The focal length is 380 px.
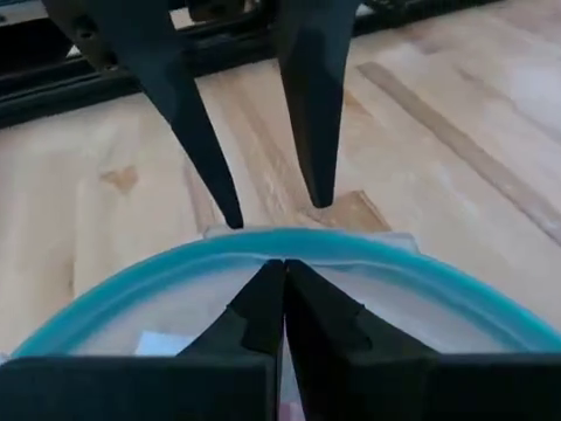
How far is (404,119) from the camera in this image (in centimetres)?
18.7

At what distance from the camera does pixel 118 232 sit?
15.2cm

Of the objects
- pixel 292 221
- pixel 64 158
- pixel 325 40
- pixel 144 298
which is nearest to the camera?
pixel 325 40

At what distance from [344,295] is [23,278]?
12.7cm

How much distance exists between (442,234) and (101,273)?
13.0 centimetres

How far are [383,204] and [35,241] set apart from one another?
14.5 cm

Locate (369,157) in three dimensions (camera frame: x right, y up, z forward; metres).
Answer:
(0.039, 0.024, 0.173)

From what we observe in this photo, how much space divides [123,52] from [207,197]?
0.080 meters

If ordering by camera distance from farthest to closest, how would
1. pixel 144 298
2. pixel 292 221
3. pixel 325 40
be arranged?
pixel 292 221 → pixel 144 298 → pixel 325 40

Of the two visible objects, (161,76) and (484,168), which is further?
(484,168)

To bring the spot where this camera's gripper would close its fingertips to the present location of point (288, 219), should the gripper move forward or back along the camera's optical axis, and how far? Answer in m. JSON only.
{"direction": "forward", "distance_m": 0.044}

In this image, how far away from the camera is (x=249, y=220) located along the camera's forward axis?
154 mm

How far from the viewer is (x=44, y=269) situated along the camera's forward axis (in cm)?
14.1

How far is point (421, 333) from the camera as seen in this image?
11.9cm

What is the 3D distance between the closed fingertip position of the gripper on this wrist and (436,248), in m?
0.065

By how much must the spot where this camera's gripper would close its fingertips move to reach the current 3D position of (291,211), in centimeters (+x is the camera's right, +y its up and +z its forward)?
(0.3, 1.8, 4.6)

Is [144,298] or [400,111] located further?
[400,111]

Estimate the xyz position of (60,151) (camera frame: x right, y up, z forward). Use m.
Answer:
(-0.113, 0.030, 0.184)

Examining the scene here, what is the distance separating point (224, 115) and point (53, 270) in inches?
4.31

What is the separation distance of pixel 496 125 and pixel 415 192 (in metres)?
0.058

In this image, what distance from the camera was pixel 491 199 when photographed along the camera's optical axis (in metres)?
0.156

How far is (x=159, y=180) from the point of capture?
16.9 cm

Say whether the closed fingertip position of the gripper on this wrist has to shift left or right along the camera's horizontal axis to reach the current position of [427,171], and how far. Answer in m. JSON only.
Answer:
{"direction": "right", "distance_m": 0.061}

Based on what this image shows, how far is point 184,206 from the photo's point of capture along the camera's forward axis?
0.160m

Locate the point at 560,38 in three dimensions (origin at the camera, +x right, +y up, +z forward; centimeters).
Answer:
(15.5, 9.6, 22.2)

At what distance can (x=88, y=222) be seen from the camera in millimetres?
156
